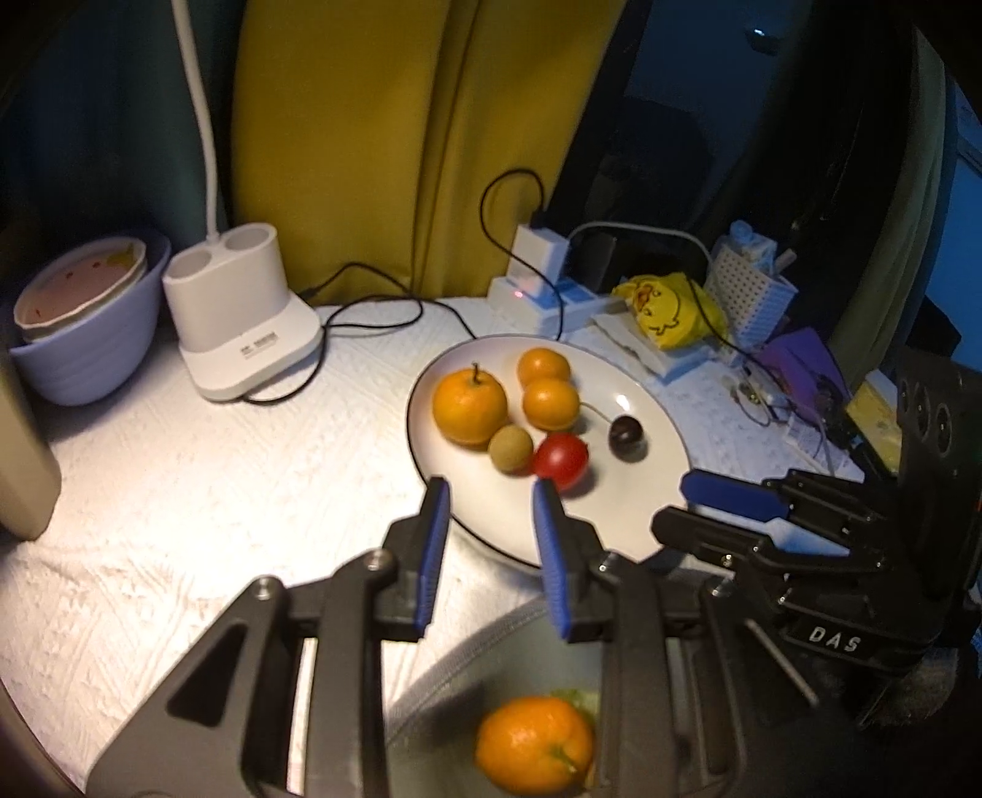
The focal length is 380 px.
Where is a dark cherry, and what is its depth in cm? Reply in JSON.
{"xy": [628, 437], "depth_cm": 22.5}
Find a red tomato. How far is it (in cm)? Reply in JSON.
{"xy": [559, 461], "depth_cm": 19.6}
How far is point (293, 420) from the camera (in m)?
0.206
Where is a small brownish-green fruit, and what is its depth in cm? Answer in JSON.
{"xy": [510, 450], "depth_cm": 20.1}
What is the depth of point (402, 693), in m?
0.117
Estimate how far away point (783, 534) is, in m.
0.217
